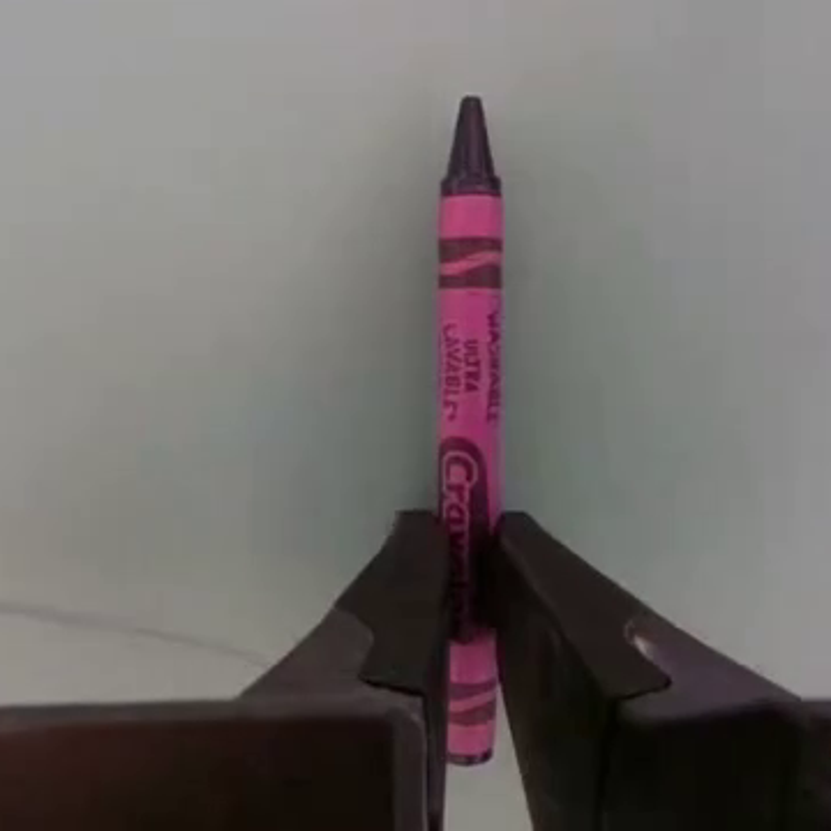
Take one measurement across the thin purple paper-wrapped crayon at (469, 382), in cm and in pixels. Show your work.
Actual span ≈ 8.6 cm
Edges: (469, 98), (469, 762)
Span in pixels = 762 - 98 = 664 px
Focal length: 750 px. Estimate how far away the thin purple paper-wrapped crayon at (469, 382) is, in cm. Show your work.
Distance from the camera = focal length · actual span / span in pixels = 750 · 8.6 / 664 = 9.7 cm
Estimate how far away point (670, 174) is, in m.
0.100
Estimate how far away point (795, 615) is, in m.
0.111
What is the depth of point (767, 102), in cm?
9.9
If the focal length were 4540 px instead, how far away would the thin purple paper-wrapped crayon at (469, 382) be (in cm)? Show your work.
Distance from the camera = focal length · actual span / span in pixels = 4540 · 8.6 / 664 = 58.8 cm
